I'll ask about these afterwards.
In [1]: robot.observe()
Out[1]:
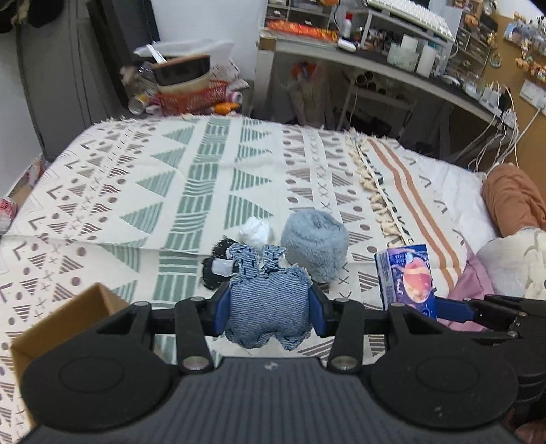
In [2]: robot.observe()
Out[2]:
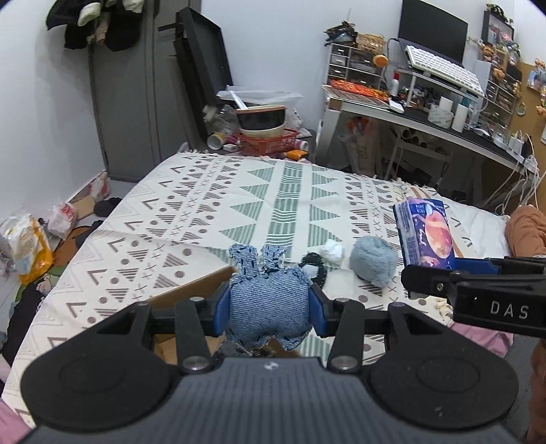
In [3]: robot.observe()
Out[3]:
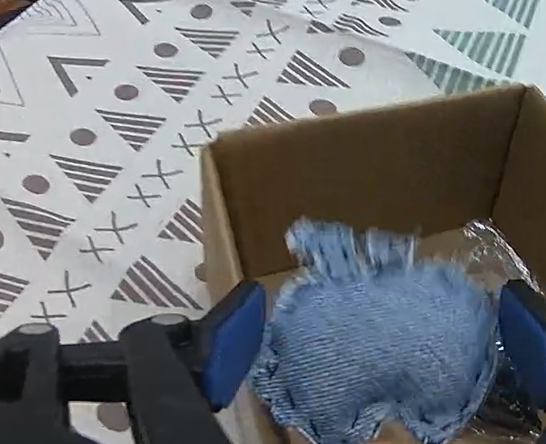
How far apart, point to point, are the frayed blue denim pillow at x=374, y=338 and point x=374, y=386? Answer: 0.4 inches
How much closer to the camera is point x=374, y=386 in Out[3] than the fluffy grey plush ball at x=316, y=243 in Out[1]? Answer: 5.9 inches
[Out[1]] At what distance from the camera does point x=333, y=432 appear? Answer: 1.5 inches
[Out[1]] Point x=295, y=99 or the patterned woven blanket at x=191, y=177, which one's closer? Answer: the patterned woven blanket at x=191, y=177
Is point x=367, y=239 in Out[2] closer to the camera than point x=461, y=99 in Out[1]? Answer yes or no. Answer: yes
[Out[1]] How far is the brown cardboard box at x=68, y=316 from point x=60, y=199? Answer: 12.9 inches
